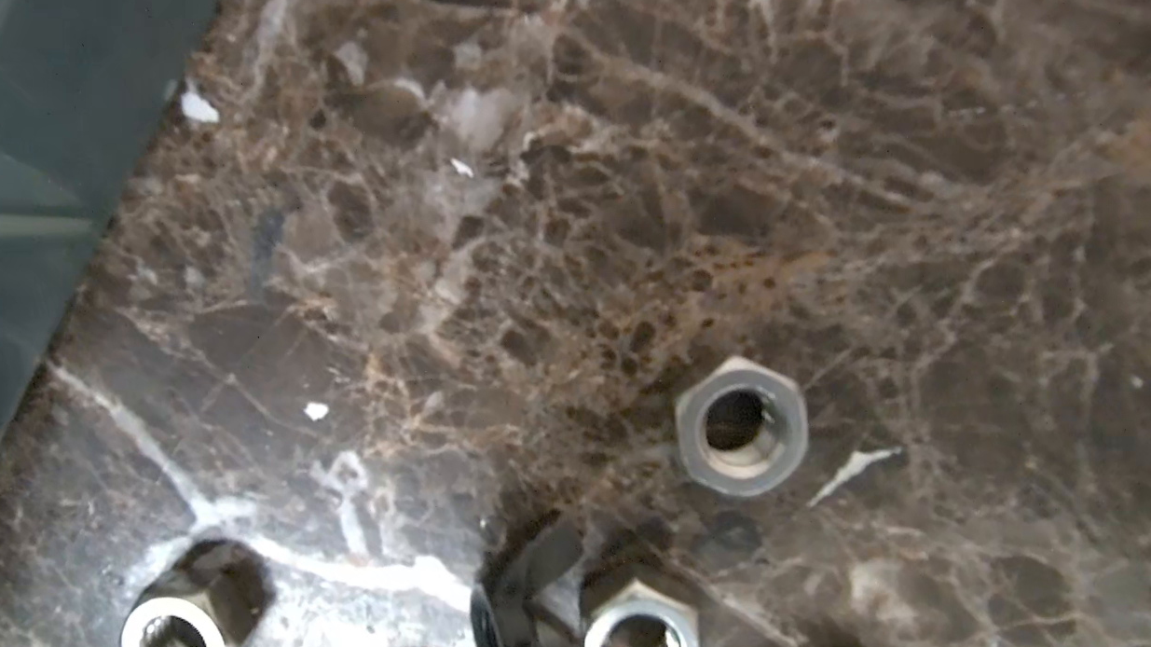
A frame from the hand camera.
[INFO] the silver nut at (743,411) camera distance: 0.115 m
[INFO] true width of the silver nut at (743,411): 0.022 m
